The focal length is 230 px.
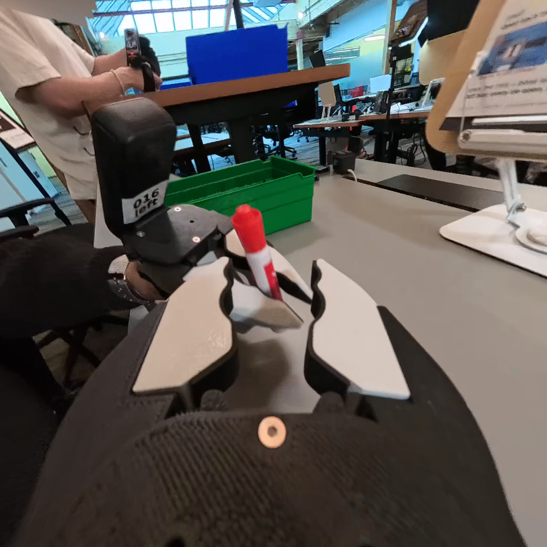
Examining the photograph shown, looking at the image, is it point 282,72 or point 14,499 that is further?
point 282,72

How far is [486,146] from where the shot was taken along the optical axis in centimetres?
25.8

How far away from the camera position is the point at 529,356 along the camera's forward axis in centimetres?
19.7

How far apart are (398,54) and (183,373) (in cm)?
226.3

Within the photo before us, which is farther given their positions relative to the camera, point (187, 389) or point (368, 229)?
point (368, 229)

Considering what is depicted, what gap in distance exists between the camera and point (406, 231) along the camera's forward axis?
38.8 centimetres

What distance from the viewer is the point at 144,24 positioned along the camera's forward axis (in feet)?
15.235

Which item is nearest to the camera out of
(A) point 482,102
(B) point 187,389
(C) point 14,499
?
(B) point 187,389

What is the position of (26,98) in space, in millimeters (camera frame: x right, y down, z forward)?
(-704, -499, 655)

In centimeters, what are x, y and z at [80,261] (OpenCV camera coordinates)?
(-21.2, -1.3, 25.1)

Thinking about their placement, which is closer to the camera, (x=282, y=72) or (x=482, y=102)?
(x=482, y=102)

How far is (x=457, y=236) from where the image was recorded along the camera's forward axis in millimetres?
350

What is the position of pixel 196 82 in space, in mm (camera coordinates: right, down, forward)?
(-215, -534, 640)

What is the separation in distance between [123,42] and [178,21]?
1.207 metres

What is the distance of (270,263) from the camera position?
0.513 feet

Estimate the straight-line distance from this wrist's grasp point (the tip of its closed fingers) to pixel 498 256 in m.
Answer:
0.330

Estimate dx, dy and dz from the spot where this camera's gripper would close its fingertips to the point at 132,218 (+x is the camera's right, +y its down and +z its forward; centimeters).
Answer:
(-10.8, -3.5, 3.1)

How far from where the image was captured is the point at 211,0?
15.840 ft

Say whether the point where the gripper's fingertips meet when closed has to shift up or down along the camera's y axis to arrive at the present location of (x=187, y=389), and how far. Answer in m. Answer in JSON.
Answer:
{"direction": "down", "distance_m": 0.039}

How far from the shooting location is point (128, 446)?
4.8 centimetres

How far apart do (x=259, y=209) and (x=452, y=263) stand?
30.3 centimetres

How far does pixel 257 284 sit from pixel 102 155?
4.77 inches

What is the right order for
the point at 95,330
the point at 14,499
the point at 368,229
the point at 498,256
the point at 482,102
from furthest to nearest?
the point at 95,330 > the point at 368,229 > the point at 498,256 > the point at 482,102 > the point at 14,499

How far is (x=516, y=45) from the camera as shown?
23.9 centimetres

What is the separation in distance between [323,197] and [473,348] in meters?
0.455

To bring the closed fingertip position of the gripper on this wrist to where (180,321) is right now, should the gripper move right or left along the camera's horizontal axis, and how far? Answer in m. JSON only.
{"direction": "left", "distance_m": 0.034}

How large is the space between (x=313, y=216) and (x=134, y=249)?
1.279 feet
